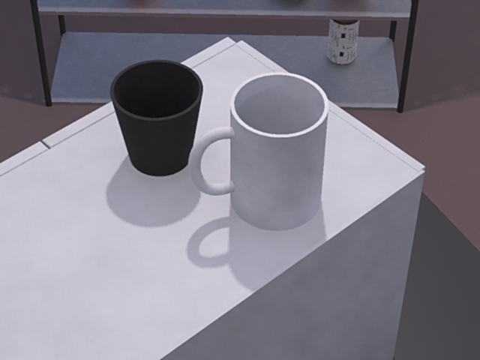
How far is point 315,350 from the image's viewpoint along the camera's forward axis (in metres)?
1.038

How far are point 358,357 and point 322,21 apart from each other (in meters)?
1.756

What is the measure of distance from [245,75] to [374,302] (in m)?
0.246

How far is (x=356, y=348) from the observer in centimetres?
110.3

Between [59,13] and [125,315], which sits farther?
[59,13]

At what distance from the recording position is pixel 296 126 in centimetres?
95.4

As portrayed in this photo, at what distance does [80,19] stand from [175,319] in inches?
78.54

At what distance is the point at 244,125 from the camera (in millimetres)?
877

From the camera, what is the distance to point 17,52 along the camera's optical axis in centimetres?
269.1

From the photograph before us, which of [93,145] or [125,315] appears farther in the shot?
[93,145]

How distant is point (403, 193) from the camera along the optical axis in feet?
3.238

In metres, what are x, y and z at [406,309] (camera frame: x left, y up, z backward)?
(-0.180, -0.140, -1.235)

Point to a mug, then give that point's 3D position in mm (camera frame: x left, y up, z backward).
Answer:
[268, 162], at (-22, 14, -888)

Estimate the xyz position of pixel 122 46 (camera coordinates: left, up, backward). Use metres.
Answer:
(0.277, 0.315, -2.694)

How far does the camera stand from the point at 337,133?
1.026 meters

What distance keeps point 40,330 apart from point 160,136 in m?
0.188

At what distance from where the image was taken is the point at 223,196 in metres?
0.970

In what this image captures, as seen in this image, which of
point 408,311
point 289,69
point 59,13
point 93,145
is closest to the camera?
point 93,145
